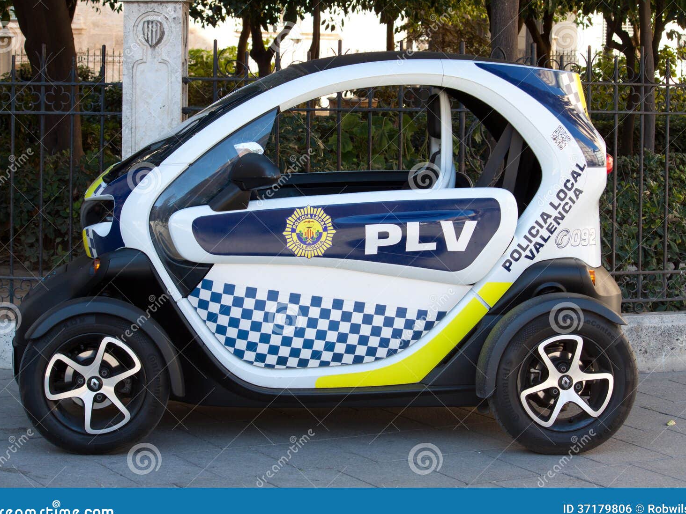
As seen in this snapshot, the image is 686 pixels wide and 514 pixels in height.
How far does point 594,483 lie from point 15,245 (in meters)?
5.96

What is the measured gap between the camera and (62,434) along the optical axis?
162 inches

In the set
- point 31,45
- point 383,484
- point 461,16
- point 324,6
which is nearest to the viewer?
point 383,484

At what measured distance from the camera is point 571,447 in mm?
4205

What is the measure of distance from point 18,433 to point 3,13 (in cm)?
1188

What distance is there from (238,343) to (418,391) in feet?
2.90

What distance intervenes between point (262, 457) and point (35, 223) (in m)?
4.12

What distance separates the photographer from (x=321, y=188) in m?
4.99

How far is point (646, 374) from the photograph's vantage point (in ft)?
19.0

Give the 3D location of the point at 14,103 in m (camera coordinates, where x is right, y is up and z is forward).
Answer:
(-2.15, 1.01, 5.78)

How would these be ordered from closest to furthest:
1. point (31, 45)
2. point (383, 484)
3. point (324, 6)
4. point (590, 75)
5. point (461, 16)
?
1. point (383, 484)
2. point (590, 75)
3. point (31, 45)
4. point (324, 6)
5. point (461, 16)

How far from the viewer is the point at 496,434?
4604mm

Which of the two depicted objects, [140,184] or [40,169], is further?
[40,169]

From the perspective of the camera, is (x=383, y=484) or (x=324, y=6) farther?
(x=324, y=6)

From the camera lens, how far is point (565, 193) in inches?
165

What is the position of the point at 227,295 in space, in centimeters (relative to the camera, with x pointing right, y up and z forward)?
(-54, -18, 411)

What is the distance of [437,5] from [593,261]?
11.6 m

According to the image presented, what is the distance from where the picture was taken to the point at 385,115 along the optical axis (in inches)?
302

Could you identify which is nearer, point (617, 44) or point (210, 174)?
point (210, 174)

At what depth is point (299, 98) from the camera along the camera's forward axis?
4.17 meters

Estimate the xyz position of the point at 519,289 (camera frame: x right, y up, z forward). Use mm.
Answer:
(850, -157, 4214)

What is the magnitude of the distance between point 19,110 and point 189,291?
2532mm

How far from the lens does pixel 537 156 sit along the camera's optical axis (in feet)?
13.9
